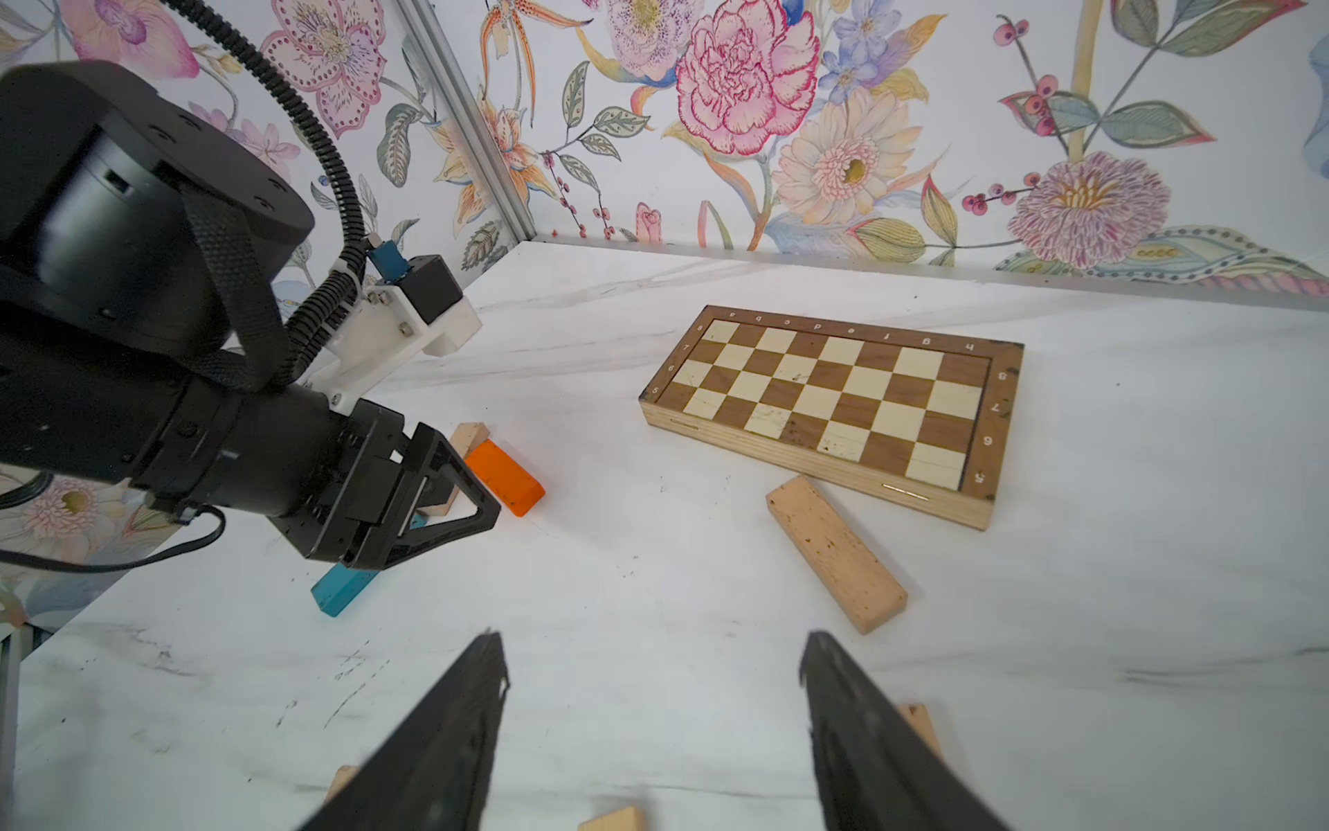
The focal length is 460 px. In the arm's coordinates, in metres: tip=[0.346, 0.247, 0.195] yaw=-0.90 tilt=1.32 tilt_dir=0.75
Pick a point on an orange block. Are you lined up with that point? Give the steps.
Orange block: pixel (509, 483)
Where the gripper would land, going straight down: (766, 828)
Gap right in the image ≈ -0.172 m
Gap up in the image ≈ 0.208 m
Image right, in the arm's axes = (cos(yaw), sin(yaw)) = (cos(-0.90), sin(-0.90)) = (0.622, -0.783)
Image up, in the arm's axes = (-sin(yaw), cos(yaw)) = (0.783, 0.622)
Move = gap right · image right + gap up · image up = -0.172 · (0.622, -0.783) + 0.208 · (0.783, 0.622) = (0.056, 0.264) m
Goal = tip + move = (0.346, 0.247) + (0.056, 0.264) = (0.402, 0.511) m
Length of the move = √(0.056² + 0.264²) = 0.270 m
Lined up (within 0.02 m)? 0.270 ≥ 0.02, so no
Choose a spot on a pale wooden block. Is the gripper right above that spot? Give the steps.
Pale wooden block: pixel (869, 595)
Where the gripper would land, going straight down: (766, 828)
Gap right in the image ≈ 0.072 m
Gap up in the image ≈ 0.084 m
Image right, in the arm's axes = (cos(yaw), sin(yaw)) = (cos(-0.90), sin(-0.90)) = (0.622, -0.783)
Image up, in the arm's axes = (-sin(yaw), cos(yaw)) = (0.783, 0.622)
Move = gap right · image right + gap up · image up = 0.072 · (0.622, -0.783) + 0.084 · (0.783, 0.622) = (0.111, -0.004) m
Goal = tip + move = (0.346, 0.247) + (0.111, -0.004) = (0.457, 0.243) m
Length of the move = √(0.111² + (-0.004)²) = 0.111 m
Lined up (within 0.02 m)? 0.111 ≥ 0.02, so no
